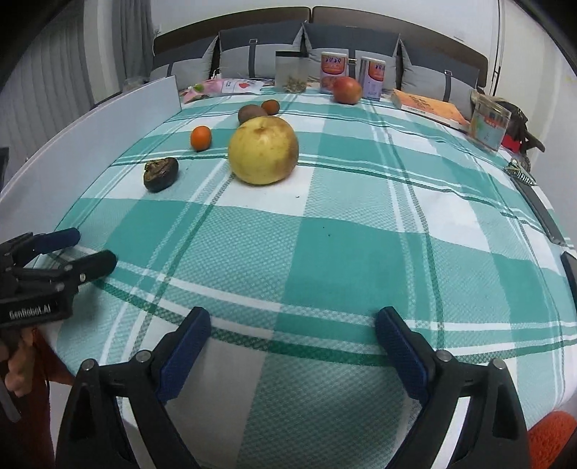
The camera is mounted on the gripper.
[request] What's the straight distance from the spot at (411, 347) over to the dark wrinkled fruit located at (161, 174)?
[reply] Going straight from the spot at (411, 347) to the dark wrinkled fruit located at (161, 174) covers 9.3 in.
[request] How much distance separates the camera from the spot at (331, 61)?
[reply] The distance between the lens and the spot at (331, 61) is 14.9 in.
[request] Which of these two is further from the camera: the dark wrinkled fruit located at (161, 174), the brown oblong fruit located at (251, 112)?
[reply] Of the dark wrinkled fruit located at (161, 174) and the brown oblong fruit located at (251, 112), the more remote from the camera is the brown oblong fruit.
